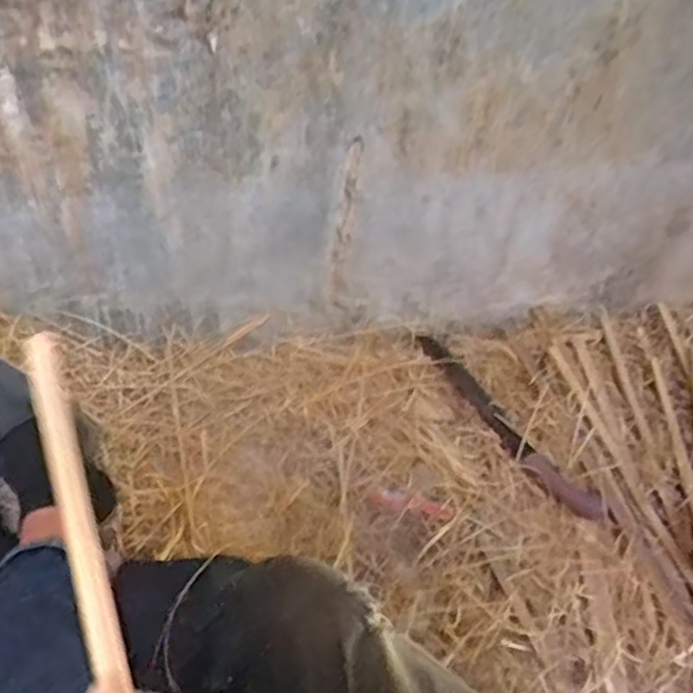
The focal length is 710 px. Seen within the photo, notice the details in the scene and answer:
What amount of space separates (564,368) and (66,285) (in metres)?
0.77

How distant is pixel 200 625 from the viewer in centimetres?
66.0

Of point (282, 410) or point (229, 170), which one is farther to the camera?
point (282, 410)

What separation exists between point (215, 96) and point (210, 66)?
0.119 feet

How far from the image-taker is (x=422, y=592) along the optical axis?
2.939ft

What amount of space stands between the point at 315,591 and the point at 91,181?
23.46 inches

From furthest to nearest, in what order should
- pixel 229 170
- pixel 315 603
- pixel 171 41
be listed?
pixel 229 170
pixel 171 41
pixel 315 603

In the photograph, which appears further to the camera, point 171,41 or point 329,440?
point 329,440

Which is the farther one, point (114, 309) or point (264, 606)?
point (114, 309)

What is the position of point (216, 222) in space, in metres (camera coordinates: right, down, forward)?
(-0.183, -0.174, 0.990)

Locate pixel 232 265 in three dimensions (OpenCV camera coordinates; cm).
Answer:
(-16.8, -11.9, 104.4)

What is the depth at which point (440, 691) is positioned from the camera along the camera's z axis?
0.55 metres

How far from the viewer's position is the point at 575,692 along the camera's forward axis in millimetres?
818

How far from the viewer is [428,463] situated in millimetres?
1005

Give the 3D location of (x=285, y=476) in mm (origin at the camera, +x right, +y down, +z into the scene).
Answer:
(-86, 184, 995)

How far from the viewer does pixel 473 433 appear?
1.07m

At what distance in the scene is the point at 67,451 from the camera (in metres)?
0.47

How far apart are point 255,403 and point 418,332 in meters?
0.32

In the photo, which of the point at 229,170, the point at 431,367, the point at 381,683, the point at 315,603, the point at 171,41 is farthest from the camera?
the point at 431,367

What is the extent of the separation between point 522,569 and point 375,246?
0.51 m

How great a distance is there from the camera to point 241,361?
1114mm

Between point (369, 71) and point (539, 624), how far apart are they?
721mm

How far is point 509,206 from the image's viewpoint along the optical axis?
1.10 meters
